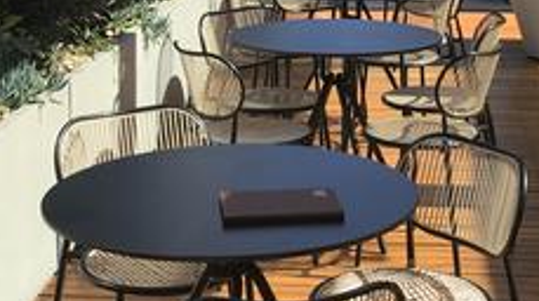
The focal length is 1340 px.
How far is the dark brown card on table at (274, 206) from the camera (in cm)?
317.6
